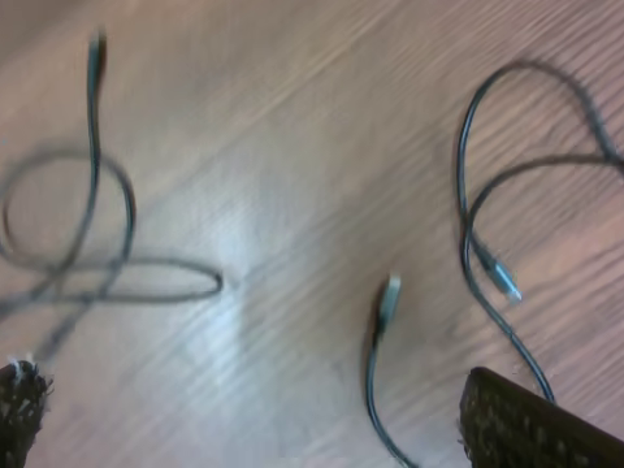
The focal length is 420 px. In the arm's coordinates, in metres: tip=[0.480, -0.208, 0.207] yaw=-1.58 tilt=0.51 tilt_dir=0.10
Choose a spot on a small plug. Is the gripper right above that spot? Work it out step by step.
Small plug: pixel (382, 306)
Going straight down, the gripper lands at: (278, 302)
Offset right in the picture ≈ 0.074 m
Offset up in the picture ≈ -0.001 m
Picture right, in the arm's axes = (cos(yaw), sin(yaw)) = (cos(-1.58), sin(-1.58)) = (-0.009, -1.000)
Picture up, in the arm's axes = (-sin(yaw), cos(yaw)) = (1.000, -0.009)
Move = offset right * picture right + offset up * picture up = 0.074 * (-0.009, -1.000) + (-0.001) * (1.000, -0.009) = (-0.002, -0.074) m
New position = tip + move = (0.480, -0.208) + (-0.002, -0.074) = (0.478, -0.282) m
Distance to move = sqrt((-0.002)^2 + (-0.074)^2) = 0.074 m
Lined up (within 0.02 m)? 0.074 >= 0.02, so no
